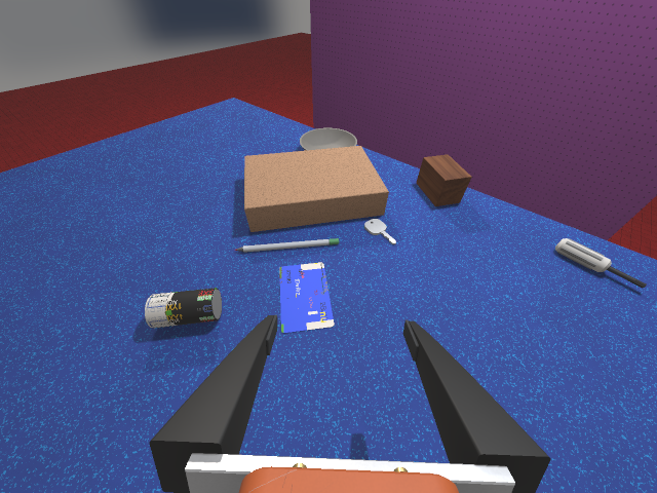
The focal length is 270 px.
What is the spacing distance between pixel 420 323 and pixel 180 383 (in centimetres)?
23.4

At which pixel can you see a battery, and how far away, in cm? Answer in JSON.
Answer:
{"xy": [183, 307], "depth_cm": 25.6}

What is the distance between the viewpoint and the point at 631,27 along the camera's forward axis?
1.474ft

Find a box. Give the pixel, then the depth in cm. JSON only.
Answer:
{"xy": [311, 188], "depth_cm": 36.9}

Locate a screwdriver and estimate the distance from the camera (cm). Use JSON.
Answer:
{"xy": [591, 259], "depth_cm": 32.3}

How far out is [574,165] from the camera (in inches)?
23.54

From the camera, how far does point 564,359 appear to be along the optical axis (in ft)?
0.842

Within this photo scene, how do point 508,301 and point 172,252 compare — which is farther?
point 172,252

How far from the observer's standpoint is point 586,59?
0.500 meters

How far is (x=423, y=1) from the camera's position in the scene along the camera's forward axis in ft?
1.988

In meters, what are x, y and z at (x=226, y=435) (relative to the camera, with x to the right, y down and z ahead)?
(-0.038, 0.070, 0.100)

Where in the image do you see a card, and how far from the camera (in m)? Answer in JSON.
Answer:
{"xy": [304, 298], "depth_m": 0.299}

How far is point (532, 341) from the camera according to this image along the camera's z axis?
0.269m

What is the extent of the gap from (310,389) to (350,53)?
0.875m

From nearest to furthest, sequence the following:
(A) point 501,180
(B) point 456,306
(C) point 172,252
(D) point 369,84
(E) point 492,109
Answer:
(B) point 456,306 → (C) point 172,252 → (E) point 492,109 → (A) point 501,180 → (D) point 369,84

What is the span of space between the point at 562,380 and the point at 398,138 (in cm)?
74.1

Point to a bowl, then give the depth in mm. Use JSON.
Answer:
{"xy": [326, 139], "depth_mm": 539}

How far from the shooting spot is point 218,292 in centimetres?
28.1

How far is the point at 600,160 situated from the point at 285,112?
2.464 m

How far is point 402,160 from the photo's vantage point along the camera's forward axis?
865 mm

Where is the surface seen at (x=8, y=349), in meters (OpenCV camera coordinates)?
(-0.304, 0.098, 0.257)

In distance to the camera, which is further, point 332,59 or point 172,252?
point 332,59

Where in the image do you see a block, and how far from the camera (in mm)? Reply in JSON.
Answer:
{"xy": [442, 180], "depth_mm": 383}
